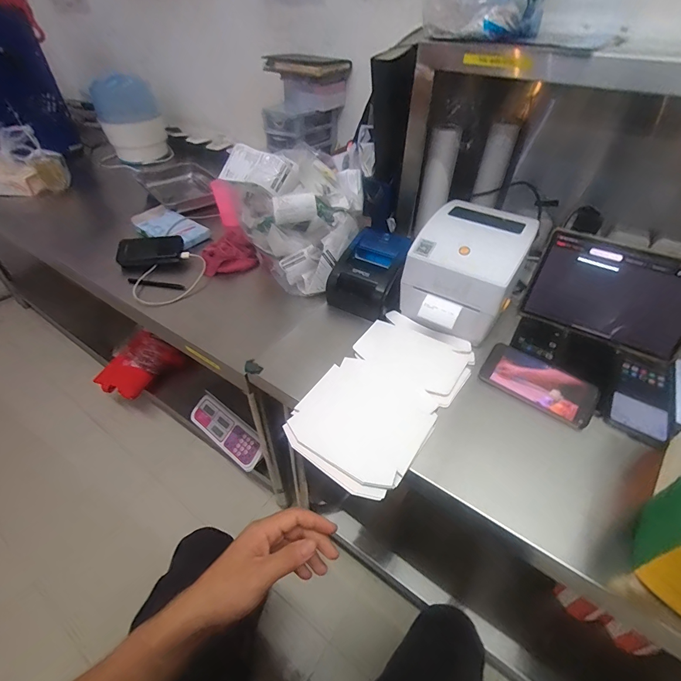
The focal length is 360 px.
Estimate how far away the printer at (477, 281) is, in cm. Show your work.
Opposite edges: (487, 207), (436, 330)
True size ≈ 23.9 cm
Size in the image = √((487 − 436)² + (330 − 207)²) = 133 px
Depth = focal length × true size / size in the image = 360 × 23.9 / 133 = 64.7 cm
